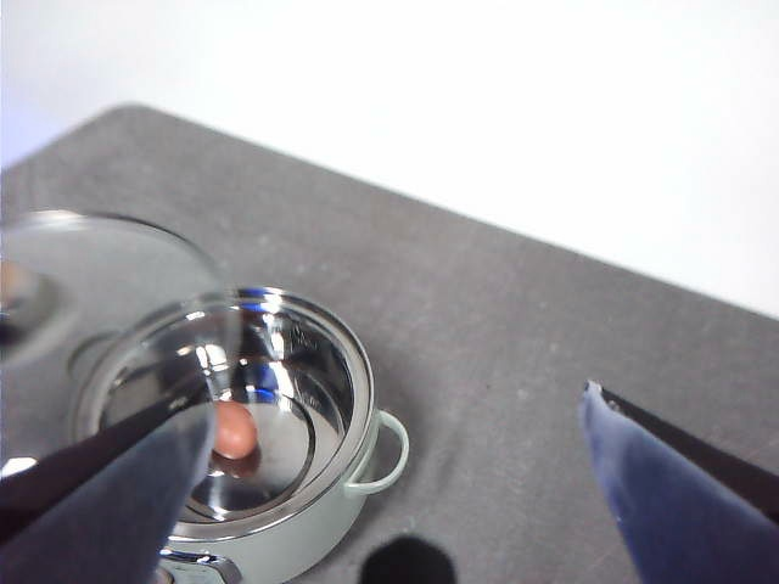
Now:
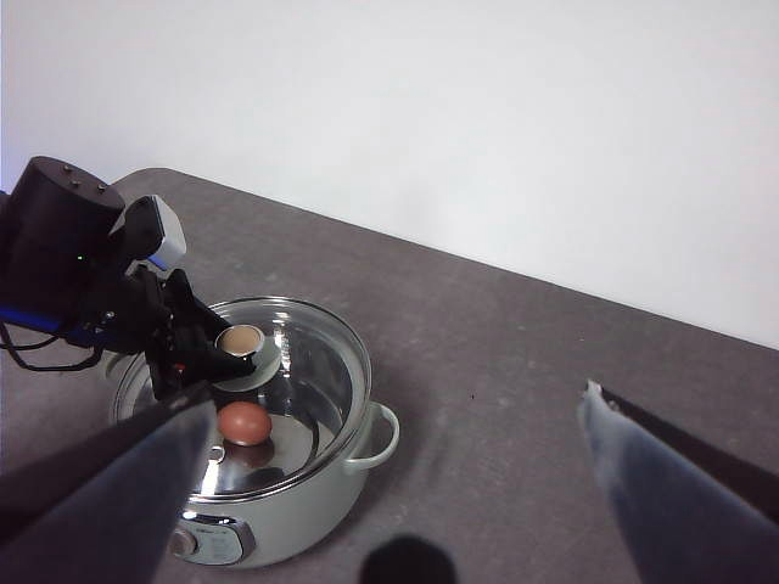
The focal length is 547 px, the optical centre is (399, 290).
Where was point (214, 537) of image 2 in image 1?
[193, 574]
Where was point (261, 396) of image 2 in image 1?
[250, 388]
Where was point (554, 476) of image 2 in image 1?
[578, 482]
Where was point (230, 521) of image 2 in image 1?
[211, 558]
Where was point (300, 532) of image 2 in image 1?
[293, 562]
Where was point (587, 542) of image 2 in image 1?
[615, 561]
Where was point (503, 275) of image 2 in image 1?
[522, 242]
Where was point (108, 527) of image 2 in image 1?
on the gripper
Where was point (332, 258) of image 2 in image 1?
[332, 218]
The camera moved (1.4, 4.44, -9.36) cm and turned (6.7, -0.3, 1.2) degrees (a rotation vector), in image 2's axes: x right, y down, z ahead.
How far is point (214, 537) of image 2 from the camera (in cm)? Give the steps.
In image 1: (193, 574)
Lens distortion: small
With the camera's turn undone = (193, 574) rotated by (-6.7, 0.3, -1.2) degrees = (189, 665)
Parallax in y = 665 - 537 = 128 px
Pixels from centre = 665 - 290 = 375 px
Depth = (focal length · move down - pixels from centre · move ahead) / parallax = (547 · 4.44 - 375 · (-9.36)) / 128 = (2428.68 - (-3510)) / 128 = 5938.68 / 128 = 46.4 cm
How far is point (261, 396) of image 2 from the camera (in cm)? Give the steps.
In image 1: (250, 388)
Lens distortion: small
With the camera's turn undone = (250, 388) rotated by (-6.7, 0.3, -1.2) degrees = (252, 459)
Parallax in y = 459 - 396 = 63 px
Pixels from centre = 459 - 290 = 169 px
Depth = (focal length · move down - pixels from centre · move ahead) / parallax = (547 · 4.44 - 169 · (-9.36)) / 63 = (2428.68 - (-1581.84)) / 63 = 4010.52 / 63 = 63.7 cm
